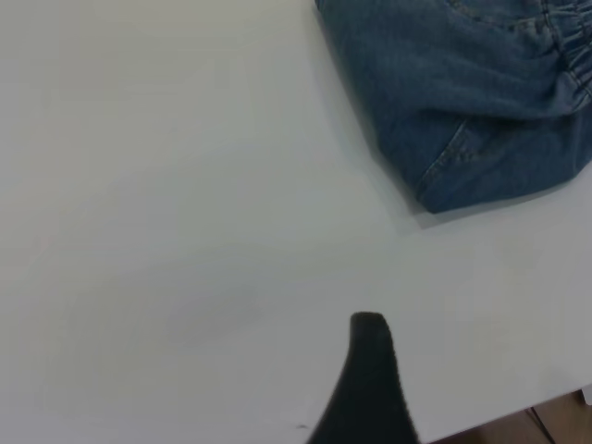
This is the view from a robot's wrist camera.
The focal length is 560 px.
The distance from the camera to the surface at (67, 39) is 53 cm.
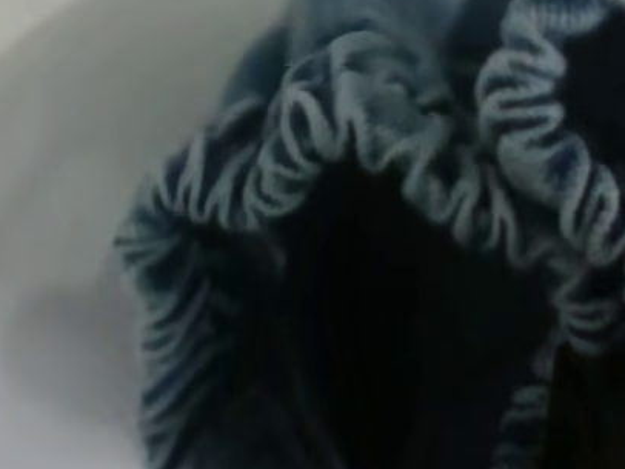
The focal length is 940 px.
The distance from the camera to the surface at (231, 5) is 29 cm.
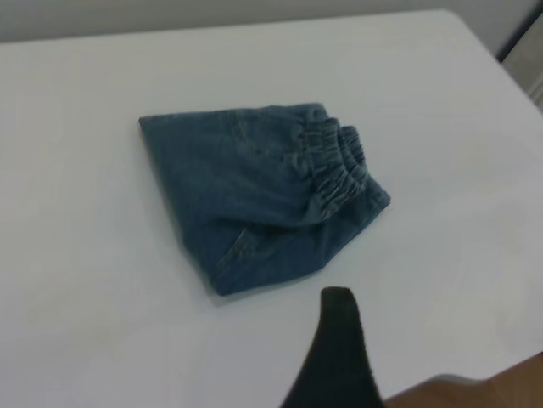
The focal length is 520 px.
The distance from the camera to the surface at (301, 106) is 72 cm.
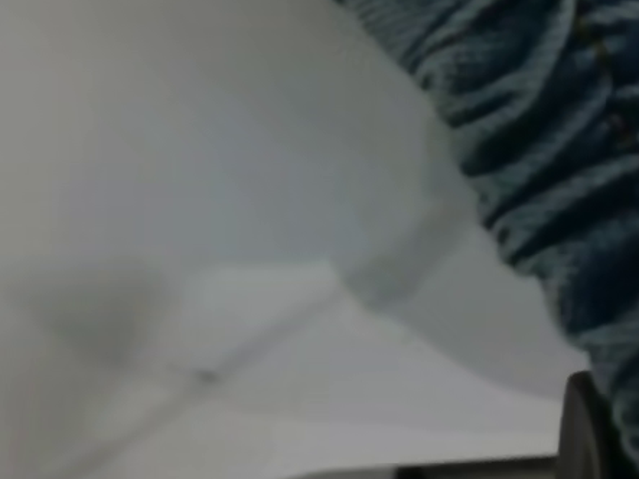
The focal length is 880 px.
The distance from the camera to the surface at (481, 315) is 24 cm.
